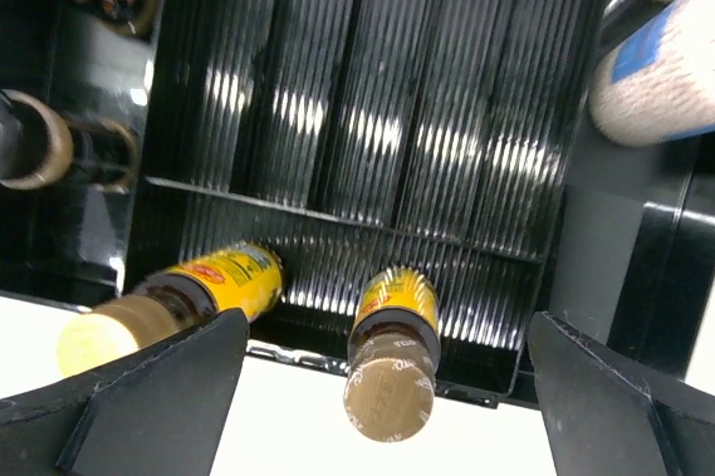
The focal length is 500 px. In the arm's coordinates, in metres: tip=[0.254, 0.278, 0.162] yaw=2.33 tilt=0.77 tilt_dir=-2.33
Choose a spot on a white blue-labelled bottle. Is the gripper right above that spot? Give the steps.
White blue-labelled bottle: at (695, 64)
Going straight down, the gripper lands at: (407, 273)
Offset right in the picture ≈ 0.109 m
Offset up in the picture ≈ 0.088 m
Picture right, in the arm's axes = (cos(yaw), sin(yaw)) = (cos(2.33), sin(2.33)) = (-0.688, 0.725)
Picture up, in the arm's axes = (-sin(yaw), cos(yaw)) = (-0.725, -0.688)
Move = offset right × picture right + offset up × picture up = 0.109 × (-0.688, 0.725) + 0.088 × (-0.725, -0.688) = (-0.139, 0.018) m
New position = tip + move = (0.254, 0.278) + (-0.139, 0.018) = (0.115, 0.296) m
Distance to move = √((-0.139)² + 0.018²) = 0.140 m
Lined up (within 0.02 m)? 0.140 ≥ 0.02, so no
